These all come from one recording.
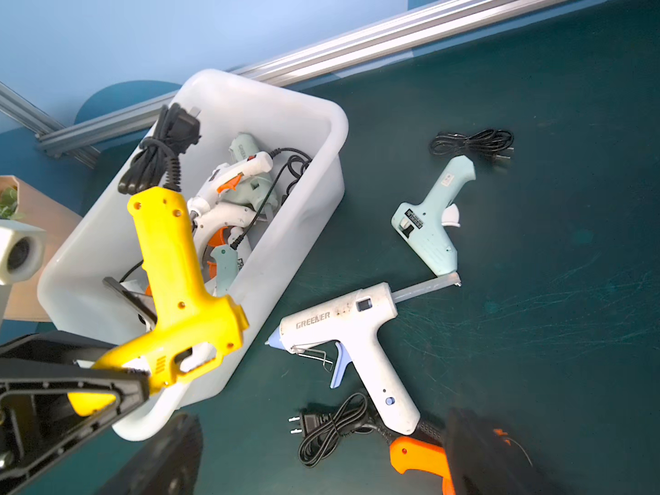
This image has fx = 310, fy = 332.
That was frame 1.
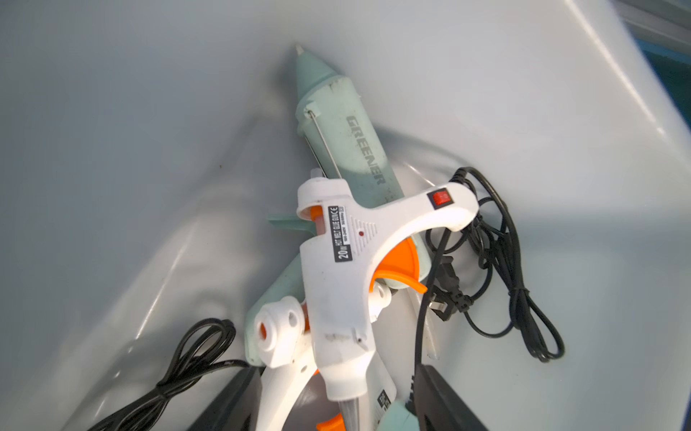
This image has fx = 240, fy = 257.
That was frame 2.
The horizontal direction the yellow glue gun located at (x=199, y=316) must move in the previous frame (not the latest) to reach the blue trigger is right.
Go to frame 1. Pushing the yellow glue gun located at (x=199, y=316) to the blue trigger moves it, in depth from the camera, farther
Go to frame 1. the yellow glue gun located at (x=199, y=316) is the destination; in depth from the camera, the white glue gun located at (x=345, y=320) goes closer
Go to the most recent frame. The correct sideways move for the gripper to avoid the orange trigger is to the left.
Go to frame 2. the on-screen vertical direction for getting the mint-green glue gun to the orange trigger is down
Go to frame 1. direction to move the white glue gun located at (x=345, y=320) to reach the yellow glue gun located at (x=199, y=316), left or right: left
